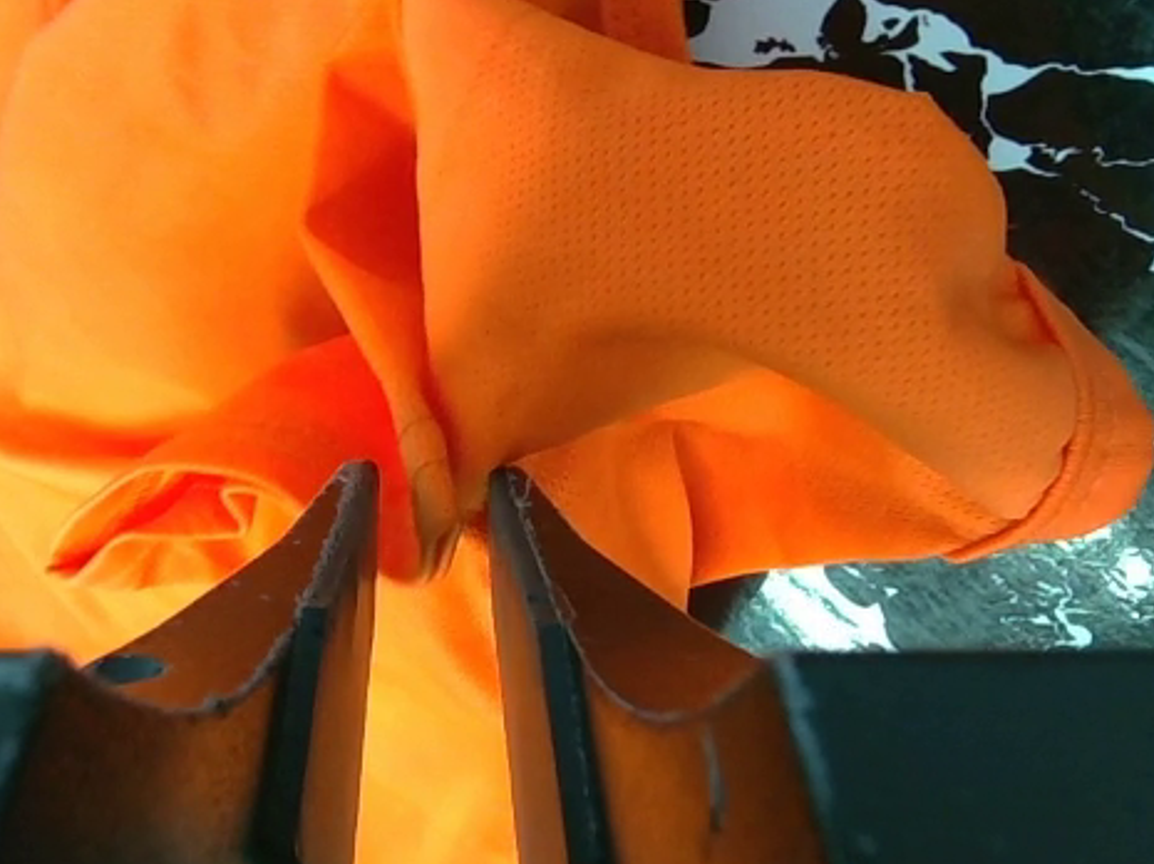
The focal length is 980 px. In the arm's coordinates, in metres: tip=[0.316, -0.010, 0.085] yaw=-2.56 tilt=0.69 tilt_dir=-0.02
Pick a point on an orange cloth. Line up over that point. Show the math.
Orange cloth: at (301, 40)
Going straight down, the gripper lands at: (439, 479)
Error right in the image ≈ -0.066 m
Error up in the image ≈ 0.051 m
Image right, in the arm's axes = (cos(yaw), sin(yaw)) = (cos(-2.56), sin(-2.56)) = (-0.836, -0.549)
Image up, in the arm's axes = (-sin(yaw), cos(yaw)) = (0.549, -0.836)
Move = error right * image right + error up * image up = -0.066 * (-0.836, -0.549) + 0.051 * (0.549, -0.836) = (0.083, -0.006) m
Target = tip + move = (0.316, -0.010) + (0.083, -0.006) = (0.399, -0.016) m
Distance to move = sqrt(0.083^2 + (-0.006)^2) = 0.083 m
Lined up before the move (within 0.02 m)? 0.083 >= 0.02, so no
